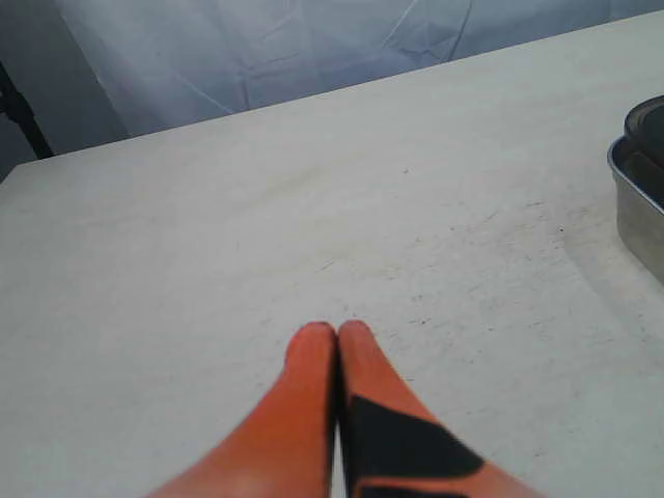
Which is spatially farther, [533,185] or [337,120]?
[337,120]

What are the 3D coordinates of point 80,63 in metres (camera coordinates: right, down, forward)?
(-0.331, -0.214, 0.682)

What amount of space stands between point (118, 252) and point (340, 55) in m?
0.401

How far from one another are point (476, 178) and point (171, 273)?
0.269 m

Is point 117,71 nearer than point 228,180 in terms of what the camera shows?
No

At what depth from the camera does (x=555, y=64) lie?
0.584 m

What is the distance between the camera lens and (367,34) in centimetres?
68.4

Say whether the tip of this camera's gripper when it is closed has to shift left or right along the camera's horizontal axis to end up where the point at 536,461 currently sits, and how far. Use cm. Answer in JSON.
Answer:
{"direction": "right", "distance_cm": 9.7}

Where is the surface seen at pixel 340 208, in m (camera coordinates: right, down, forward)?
(0.009, -0.016, 0.449)

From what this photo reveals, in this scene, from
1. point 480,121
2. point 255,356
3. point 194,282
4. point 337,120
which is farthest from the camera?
point 337,120

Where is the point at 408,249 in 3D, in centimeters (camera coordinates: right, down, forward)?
(5.9, 1.8, 38.5)

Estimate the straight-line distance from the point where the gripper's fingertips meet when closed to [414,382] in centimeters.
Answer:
18.9

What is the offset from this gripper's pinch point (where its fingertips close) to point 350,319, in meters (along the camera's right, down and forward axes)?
(0.011, 0.030, 0.222)

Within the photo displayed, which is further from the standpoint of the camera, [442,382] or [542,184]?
[542,184]

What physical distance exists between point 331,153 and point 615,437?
1.189 feet

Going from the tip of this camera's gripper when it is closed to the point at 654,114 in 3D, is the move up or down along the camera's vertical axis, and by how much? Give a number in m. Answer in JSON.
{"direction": "up", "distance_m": 0.105}

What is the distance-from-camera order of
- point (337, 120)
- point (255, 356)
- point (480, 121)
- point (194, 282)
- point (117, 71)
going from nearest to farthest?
1. point (255, 356)
2. point (194, 282)
3. point (480, 121)
4. point (337, 120)
5. point (117, 71)

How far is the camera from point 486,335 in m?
0.308

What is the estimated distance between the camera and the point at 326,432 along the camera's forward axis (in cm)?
7.7

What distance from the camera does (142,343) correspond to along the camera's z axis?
36.7 centimetres

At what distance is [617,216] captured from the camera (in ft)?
1.103

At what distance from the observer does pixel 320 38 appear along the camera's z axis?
2.235ft

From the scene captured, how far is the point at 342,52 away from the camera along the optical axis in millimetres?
695

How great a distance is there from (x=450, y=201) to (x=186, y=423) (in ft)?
0.845

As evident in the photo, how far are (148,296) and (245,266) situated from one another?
0.260 ft

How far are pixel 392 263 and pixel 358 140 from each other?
204mm

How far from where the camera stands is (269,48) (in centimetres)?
68.4
